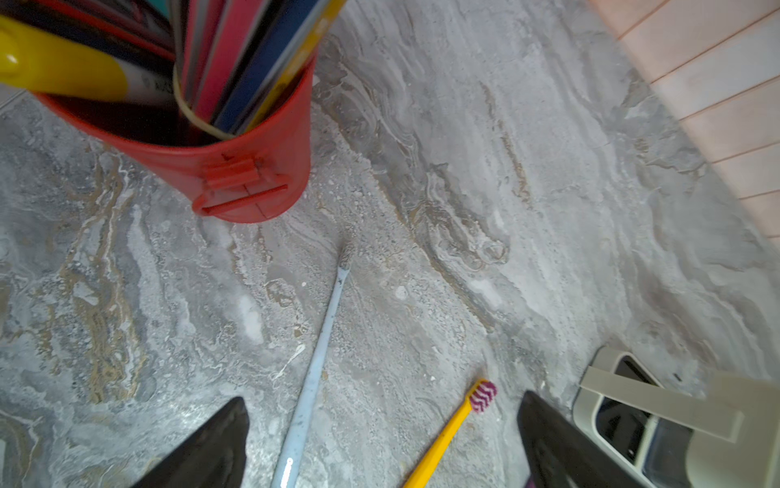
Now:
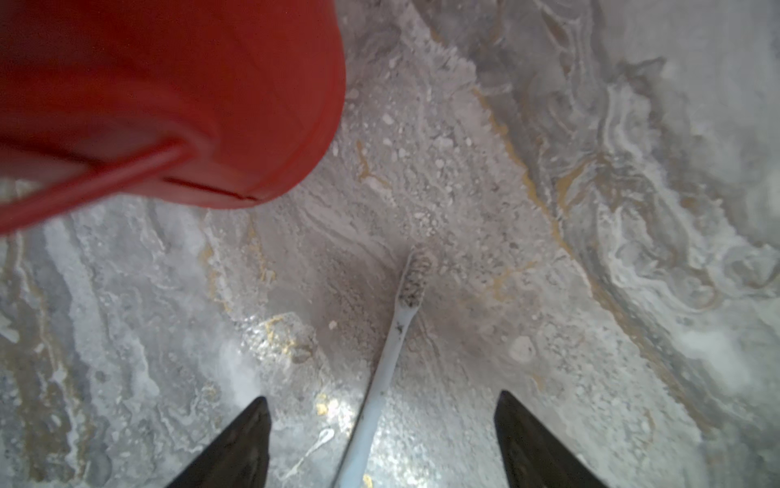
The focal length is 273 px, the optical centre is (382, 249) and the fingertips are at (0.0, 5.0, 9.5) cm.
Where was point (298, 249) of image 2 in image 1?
[285, 244]
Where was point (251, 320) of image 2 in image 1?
[257, 283]
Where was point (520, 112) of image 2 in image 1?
[391, 182]
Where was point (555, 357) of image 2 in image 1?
[417, 296]
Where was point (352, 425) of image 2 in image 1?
[315, 341]
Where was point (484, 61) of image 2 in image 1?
[374, 159]
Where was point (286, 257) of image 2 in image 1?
[278, 248]
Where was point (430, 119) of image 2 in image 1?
[351, 183]
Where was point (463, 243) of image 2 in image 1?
[369, 240]
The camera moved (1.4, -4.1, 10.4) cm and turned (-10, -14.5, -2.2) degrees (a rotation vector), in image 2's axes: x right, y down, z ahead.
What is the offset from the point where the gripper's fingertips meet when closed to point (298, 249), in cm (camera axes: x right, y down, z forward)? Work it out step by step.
In image 1: (285, 244)
Lens distortion: small
Without the rotation = (285, 244) rotated by (10, 14.5, 2.2) degrees = (358, 195)
Parallax in x = 358 - 298 = 60 px
Pixels from centre = 358 - 382 = -24 px
Depth = (focal length * move right - pixels from centre * move ahead) / parallax = (273 * 1.4 - (-24) * 10.4) / 60 = (382.2 - (-249.6)) / 60 = 631.8 / 60 = 10.5 cm
Right of the camera = (x - centre x) * depth / focal length = (298 - 382) * 10.5 / 273 = -3.2 cm
Down from the camera = (y - centre y) * depth / focal length = (249 - 249) * 10.5 / 273 = 0.0 cm
Offset = (right, down, depth) - fingertips = (-3.2, 0.0, 10.5) - (0.0, 5.0, 9.5) = (-3.2, -5.0, 1.0) cm
Is that point where the fingertips would close? no
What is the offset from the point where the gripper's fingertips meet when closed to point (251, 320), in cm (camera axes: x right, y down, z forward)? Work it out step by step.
In image 1: (257, 283)
Lens distortion: small
Without the rotation = (257, 283) rotated by (10, 14.5, 2.2) degrees = (334, 231)
Parallax in y = 231 - 320 = -89 px
Pixels from centre = 231 - 249 = -18 px
Depth = (focal length * move down - pixels from centre * move ahead) / parallax = (273 * (-4.1) - (-18) * 10.4) / (-89) = (-1119.3 - (-187.2)) / (-89) = -932.1 / (-89) = 10.5 cm
Right of the camera ≈ -5.0 cm
Down from the camera ≈ 2.5 cm
Offset = (right, down, depth) - fingertips = (-5.0, 2.5, 10.5) - (0.0, 5.0, 9.5) = (-5.0, -2.5, 1.0) cm
Is that point where the fingertips would close? no
